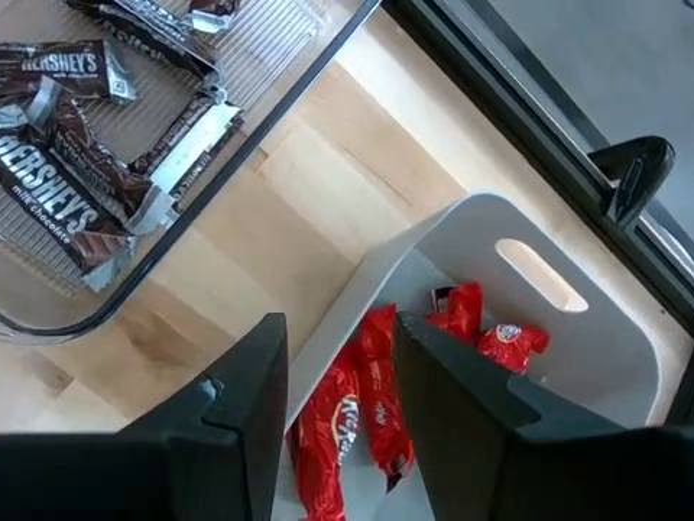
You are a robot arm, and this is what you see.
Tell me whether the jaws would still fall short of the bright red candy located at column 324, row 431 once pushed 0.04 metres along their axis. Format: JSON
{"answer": true}
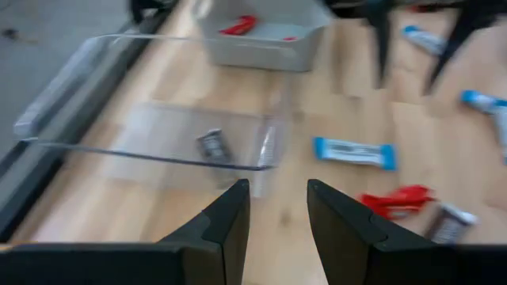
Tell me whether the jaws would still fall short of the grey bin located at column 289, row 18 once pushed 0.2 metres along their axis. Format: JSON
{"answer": true}
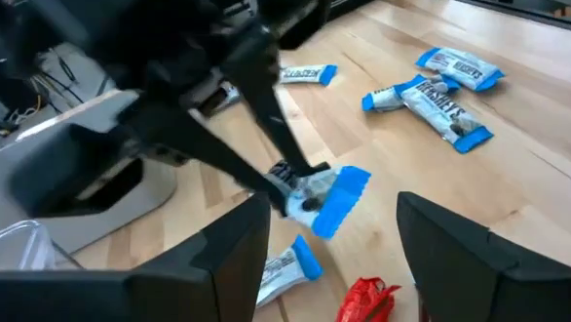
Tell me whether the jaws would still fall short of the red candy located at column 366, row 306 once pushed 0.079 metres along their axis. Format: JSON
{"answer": false}
